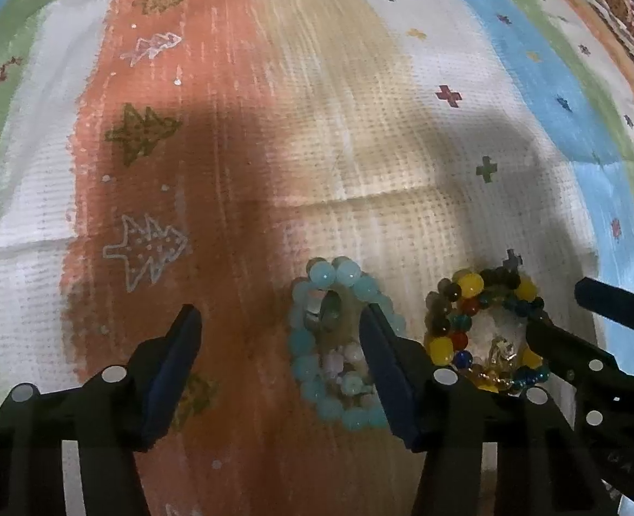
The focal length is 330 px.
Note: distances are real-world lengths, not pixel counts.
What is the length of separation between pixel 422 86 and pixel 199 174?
148 millimetres

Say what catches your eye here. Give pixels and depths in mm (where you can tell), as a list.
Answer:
- pale blue bead bracelet [323,392]
- striped cloth [329,100]: 173 mm

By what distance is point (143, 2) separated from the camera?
0.172m

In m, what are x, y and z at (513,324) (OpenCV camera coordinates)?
(0.109, 0.038, 0.158)

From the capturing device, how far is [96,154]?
141mm

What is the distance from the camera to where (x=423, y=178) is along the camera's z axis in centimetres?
16.9

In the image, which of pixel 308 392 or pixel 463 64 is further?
pixel 463 64

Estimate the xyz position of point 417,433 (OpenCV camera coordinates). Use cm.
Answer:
(2.4, 4.1, 6.7)

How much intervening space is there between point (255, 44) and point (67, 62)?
0.136 meters

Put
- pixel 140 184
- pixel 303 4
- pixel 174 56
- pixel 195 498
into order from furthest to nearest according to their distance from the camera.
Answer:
pixel 303 4, pixel 174 56, pixel 140 184, pixel 195 498

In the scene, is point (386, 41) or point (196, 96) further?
point (386, 41)

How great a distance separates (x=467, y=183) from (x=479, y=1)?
9.57 inches

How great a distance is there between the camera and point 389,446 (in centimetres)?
13.5

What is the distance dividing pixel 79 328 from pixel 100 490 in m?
0.106

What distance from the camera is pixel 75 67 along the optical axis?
0.494ft

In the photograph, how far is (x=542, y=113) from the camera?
20.1cm

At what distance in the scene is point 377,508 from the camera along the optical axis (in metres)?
0.125

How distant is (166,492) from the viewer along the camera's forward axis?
107 mm
